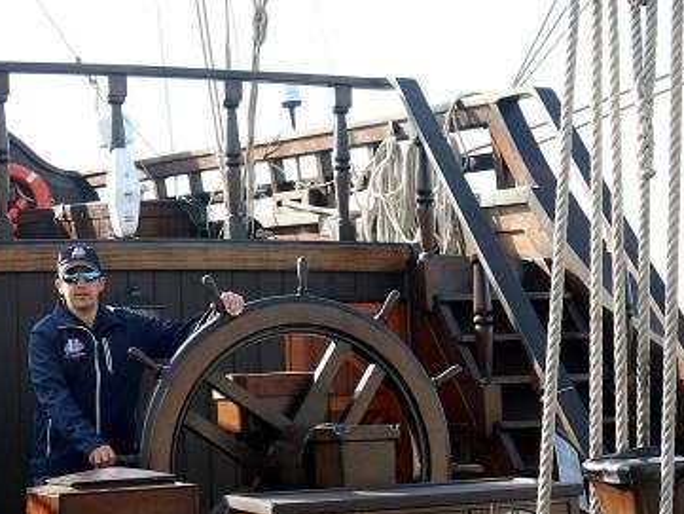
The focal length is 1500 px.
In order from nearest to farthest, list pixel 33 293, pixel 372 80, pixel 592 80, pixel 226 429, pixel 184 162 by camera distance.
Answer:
pixel 592 80 → pixel 226 429 → pixel 33 293 → pixel 372 80 → pixel 184 162

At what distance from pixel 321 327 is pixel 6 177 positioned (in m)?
1.91

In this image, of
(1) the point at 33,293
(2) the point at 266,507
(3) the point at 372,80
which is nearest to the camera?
(2) the point at 266,507

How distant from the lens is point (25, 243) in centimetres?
544

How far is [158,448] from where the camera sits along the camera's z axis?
412 centimetres

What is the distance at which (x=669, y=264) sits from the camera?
7.57ft

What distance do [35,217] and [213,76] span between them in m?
1.00

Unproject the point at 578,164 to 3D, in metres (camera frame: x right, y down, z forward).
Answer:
(0.97, -0.38, 6.23)

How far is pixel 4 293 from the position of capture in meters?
5.42

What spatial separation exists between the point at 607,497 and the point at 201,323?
203 centimetres

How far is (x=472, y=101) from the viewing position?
6.58 m

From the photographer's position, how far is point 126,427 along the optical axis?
4810 millimetres

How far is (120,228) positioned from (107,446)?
105 inches

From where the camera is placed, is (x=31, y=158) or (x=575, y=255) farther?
(x=31, y=158)

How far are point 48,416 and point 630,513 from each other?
2326mm

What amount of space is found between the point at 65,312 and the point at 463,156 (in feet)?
10.0

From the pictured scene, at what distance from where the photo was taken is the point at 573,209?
640 centimetres

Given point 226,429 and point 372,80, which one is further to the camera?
point 372,80

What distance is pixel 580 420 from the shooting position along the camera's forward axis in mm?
5215

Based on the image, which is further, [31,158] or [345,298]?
[31,158]

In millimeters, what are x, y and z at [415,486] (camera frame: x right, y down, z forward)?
(186, 578, 3758)

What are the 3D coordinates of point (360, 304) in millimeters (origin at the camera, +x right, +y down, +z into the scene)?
(75, 194, 6094)

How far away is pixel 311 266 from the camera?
5957mm
